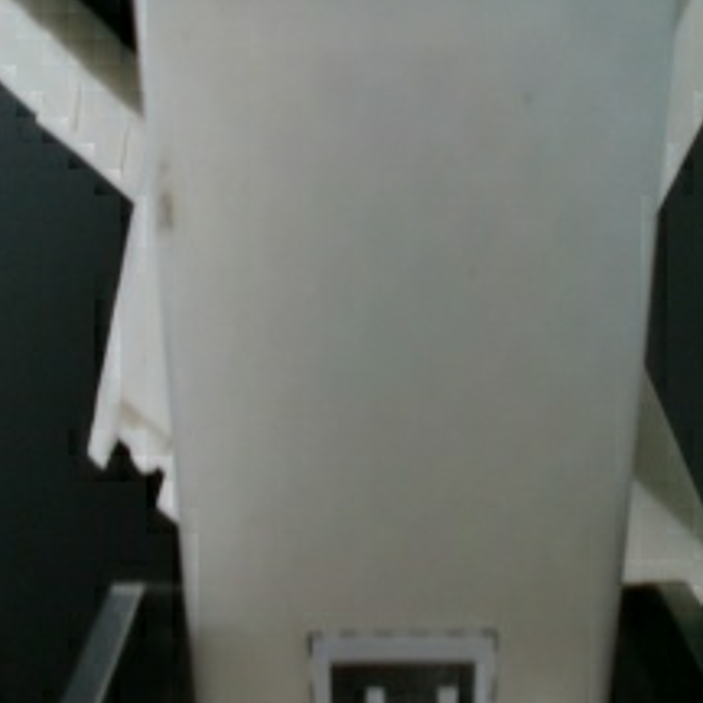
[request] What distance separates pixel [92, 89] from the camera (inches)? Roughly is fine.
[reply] 8 inches
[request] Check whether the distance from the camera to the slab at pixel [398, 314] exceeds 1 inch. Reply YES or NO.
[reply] YES
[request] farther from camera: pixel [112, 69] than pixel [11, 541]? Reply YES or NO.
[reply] NO
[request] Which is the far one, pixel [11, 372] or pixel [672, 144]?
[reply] pixel [11, 372]
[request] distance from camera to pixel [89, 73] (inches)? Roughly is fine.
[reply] 8 inches
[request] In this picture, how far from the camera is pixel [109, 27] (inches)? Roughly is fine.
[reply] 9 inches
